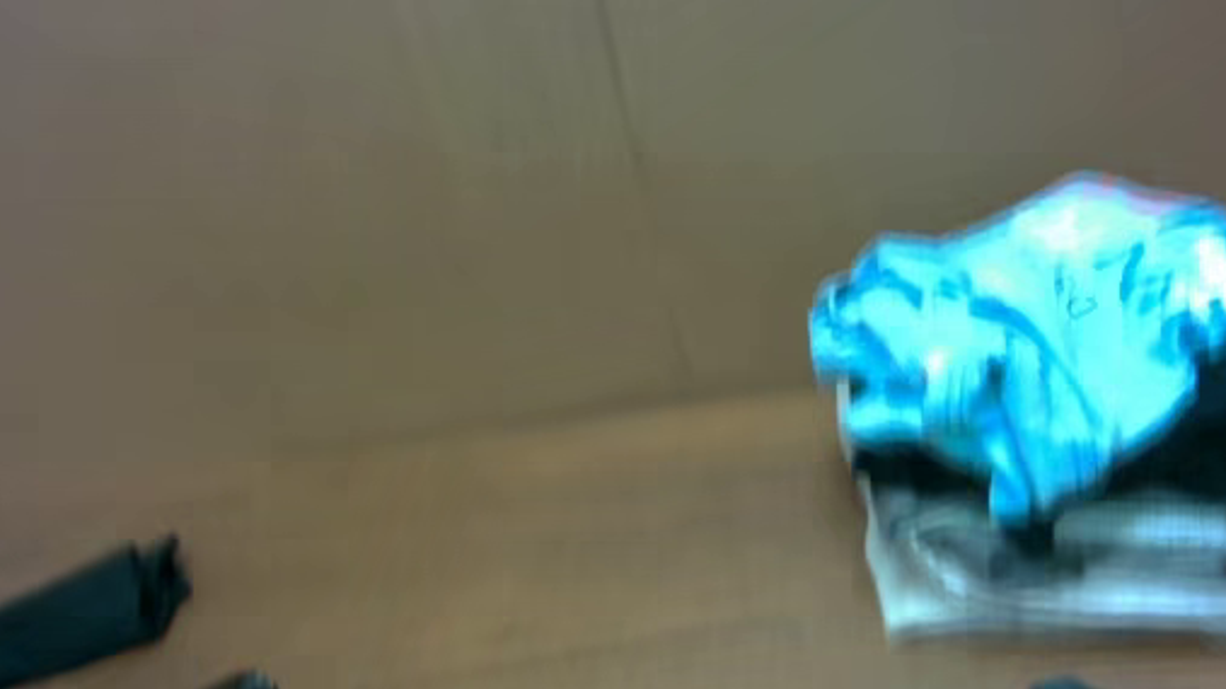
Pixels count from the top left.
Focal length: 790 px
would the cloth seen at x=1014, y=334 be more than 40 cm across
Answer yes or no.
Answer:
no
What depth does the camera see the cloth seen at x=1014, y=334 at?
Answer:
Looks like 38.4 cm.
